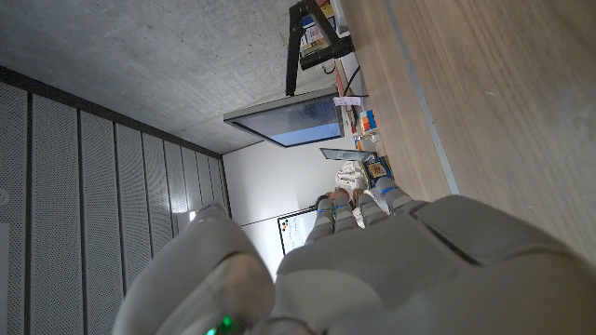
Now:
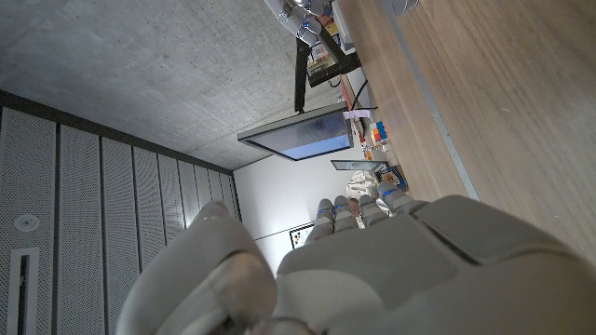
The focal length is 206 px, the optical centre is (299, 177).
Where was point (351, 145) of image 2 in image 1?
[342, 134]
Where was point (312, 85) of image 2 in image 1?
[303, 68]
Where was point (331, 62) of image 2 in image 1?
[325, 46]
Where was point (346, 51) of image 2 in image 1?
[341, 35]
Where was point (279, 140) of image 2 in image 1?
[270, 126]
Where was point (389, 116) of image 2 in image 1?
[379, 106]
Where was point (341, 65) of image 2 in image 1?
[334, 49]
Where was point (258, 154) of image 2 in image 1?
[249, 139]
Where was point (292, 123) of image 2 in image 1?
[282, 106]
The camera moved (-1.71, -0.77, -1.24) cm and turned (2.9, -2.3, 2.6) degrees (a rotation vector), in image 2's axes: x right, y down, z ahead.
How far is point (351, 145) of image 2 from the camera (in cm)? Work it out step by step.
In image 1: (342, 134)
Lens distortion: small
Without the rotation = (342, 134) rotated by (-2.9, 2.3, -2.6) degrees = (348, 142)
Disparity in x = 348 − 351 = -3 px, too small to triangulate
Depth ≈ 111.4 cm
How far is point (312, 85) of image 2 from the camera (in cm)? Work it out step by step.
In image 1: (303, 68)
Lens distortion: small, but non-square pixels can throw off triangulation
Depth ≈ 70.2 cm
